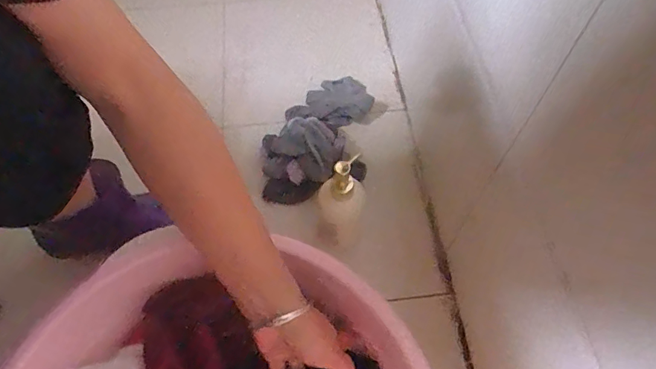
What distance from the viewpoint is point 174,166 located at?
0.341 meters

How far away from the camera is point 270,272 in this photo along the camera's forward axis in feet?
1.218

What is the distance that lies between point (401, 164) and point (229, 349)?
1.190ft

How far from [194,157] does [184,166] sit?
0.038ft

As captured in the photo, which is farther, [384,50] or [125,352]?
[384,50]

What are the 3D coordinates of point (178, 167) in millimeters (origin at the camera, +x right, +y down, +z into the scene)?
(-117, -14, 341)

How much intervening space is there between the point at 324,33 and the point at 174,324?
0.588 metres

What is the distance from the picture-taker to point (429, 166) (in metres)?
0.673

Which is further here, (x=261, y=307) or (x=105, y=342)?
(x=105, y=342)

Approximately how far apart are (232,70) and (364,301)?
1.601ft

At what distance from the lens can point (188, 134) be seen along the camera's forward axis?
13.04 inches

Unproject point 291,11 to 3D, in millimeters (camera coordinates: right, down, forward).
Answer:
(-72, -338, 837)

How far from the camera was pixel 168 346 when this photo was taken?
0.440m

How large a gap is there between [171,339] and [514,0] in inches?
24.94

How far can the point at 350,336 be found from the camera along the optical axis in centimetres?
46.0

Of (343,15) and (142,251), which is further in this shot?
(343,15)

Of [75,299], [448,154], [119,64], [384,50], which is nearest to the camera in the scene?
[119,64]

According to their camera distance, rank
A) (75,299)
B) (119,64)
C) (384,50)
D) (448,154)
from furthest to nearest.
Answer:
1. (384,50)
2. (448,154)
3. (75,299)
4. (119,64)

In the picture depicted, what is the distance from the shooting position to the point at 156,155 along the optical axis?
33.7 cm

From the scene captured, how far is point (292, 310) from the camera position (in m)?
0.380

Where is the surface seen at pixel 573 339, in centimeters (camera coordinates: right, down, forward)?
(16.5, 10.4, 29.6)

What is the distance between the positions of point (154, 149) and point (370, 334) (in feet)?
0.909

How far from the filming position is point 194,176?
0.344 m
